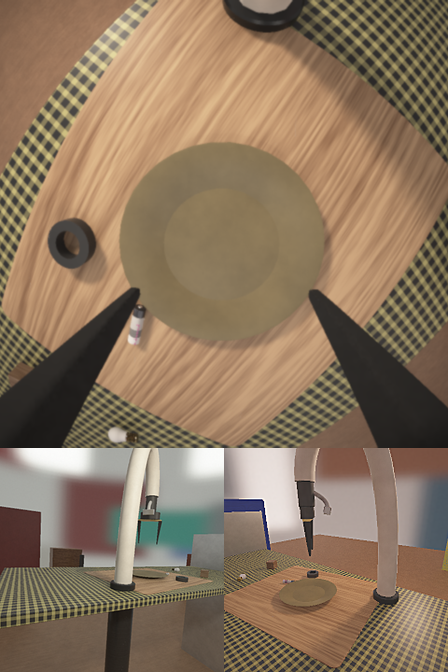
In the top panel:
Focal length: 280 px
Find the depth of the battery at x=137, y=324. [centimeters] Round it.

30 centimeters, roughly.

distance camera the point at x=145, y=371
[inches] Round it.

About 13 inches.

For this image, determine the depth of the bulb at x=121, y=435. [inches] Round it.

It's 13 inches away.

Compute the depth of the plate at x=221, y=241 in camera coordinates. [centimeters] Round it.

Estimated at 29 centimeters.

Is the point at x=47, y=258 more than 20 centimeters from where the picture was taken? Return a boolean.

true

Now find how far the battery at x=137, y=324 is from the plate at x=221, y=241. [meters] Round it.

Around 0.14 meters, point to point.

